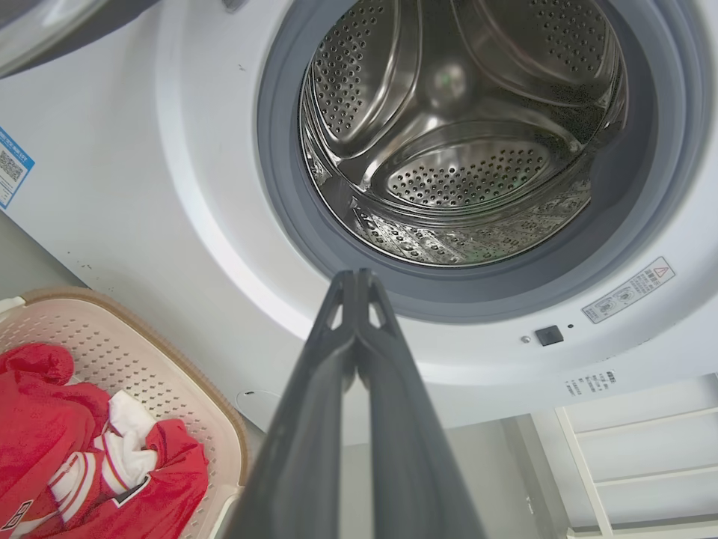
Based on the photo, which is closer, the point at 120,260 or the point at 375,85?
the point at 120,260

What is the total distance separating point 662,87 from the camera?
238 mm

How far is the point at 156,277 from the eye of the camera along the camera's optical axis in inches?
16.99

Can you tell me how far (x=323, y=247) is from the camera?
0.382 meters

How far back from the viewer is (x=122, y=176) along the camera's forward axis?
13.94 inches

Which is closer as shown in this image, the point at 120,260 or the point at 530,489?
the point at 120,260

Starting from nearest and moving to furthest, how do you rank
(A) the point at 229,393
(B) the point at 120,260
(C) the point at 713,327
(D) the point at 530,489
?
(C) the point at 713,327, (B) the point at 120,260, (A) the point at 229,393, (D) the point at 530,489

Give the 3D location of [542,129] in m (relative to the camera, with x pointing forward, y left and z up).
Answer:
(0.628, -0.318, 0.244)

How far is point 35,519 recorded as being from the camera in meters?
0.340

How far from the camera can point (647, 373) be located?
14.40 inches

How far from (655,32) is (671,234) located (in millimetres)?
161

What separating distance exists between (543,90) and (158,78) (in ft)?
1.846

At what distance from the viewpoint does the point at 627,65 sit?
0.250 meters

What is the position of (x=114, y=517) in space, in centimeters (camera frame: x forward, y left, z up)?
(37.2, 24.8, -25.3)

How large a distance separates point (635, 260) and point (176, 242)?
0.444 metres

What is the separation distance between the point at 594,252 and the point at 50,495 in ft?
1.819

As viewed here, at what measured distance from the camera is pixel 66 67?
298 millimetres
